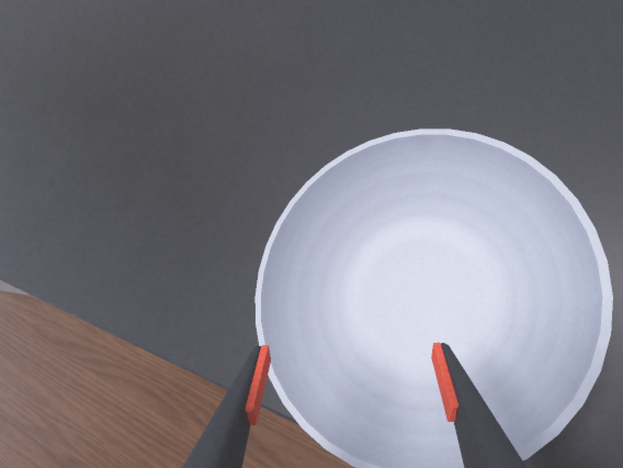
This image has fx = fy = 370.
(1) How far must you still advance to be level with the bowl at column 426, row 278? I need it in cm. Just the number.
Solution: 6.7
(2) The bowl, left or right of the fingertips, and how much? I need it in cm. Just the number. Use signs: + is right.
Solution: 3.8
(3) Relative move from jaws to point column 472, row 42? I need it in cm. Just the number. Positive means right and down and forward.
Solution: (7.3, -7.8, 16.7)
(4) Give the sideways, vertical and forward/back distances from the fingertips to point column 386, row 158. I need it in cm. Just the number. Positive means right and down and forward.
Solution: (1.8, -3.0, 9.6)
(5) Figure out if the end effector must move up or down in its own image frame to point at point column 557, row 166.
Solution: up
